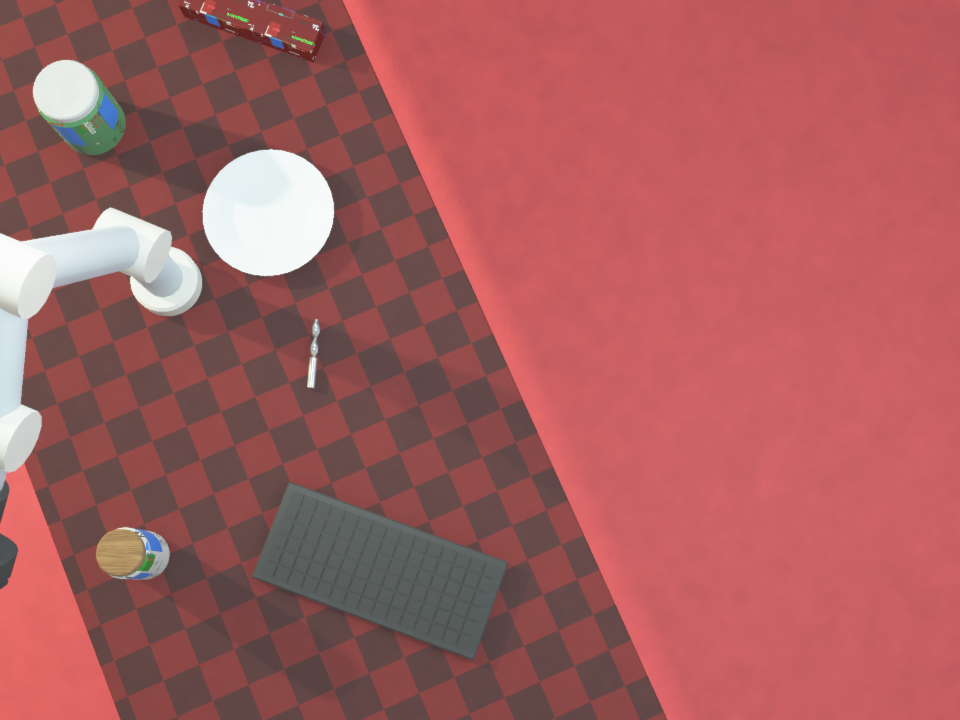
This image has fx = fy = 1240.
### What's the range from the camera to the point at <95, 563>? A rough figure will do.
~5 ft.

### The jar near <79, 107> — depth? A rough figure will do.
~5 ft.

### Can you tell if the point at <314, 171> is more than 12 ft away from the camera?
No.

